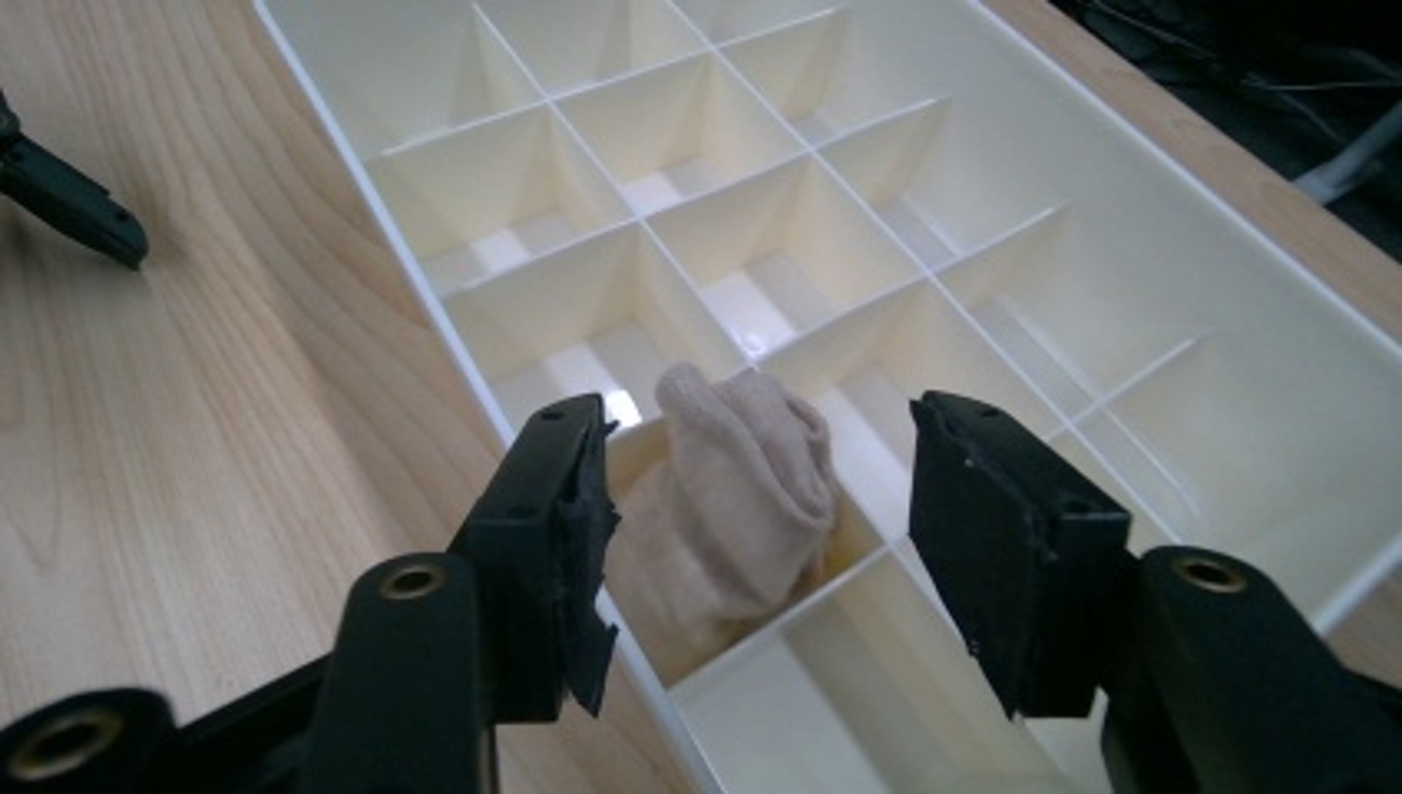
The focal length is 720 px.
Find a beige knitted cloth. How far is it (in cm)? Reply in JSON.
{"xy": [729, 507], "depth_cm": 15.5}
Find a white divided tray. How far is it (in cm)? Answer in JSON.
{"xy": [805, 190], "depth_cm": 24.0}
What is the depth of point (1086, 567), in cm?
6.9
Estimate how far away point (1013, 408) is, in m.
0.202
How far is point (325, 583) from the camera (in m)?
0.198
